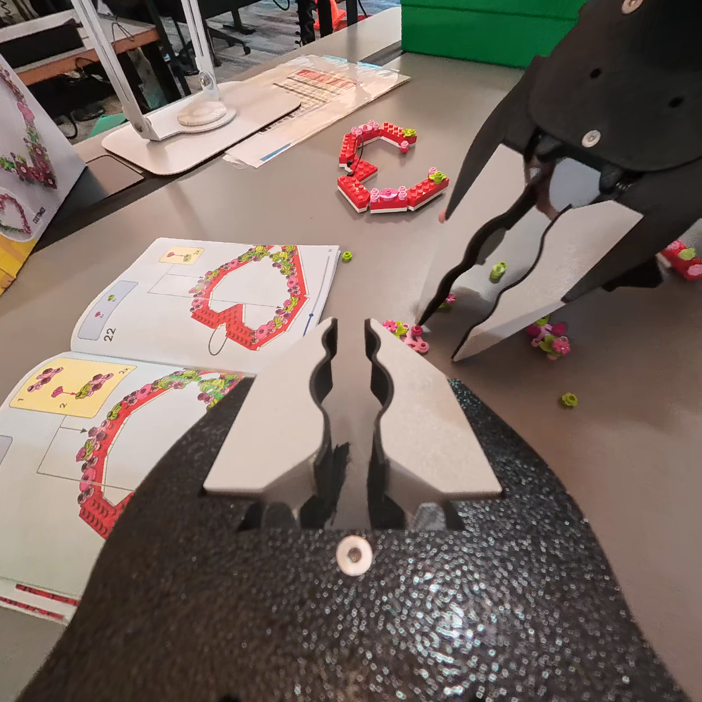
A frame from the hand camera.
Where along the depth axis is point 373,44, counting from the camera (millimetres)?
513
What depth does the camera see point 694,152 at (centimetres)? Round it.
10
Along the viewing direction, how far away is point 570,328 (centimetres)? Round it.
19
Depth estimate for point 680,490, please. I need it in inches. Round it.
6
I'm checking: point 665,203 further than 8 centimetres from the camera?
yes
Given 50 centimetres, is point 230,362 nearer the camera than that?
yes
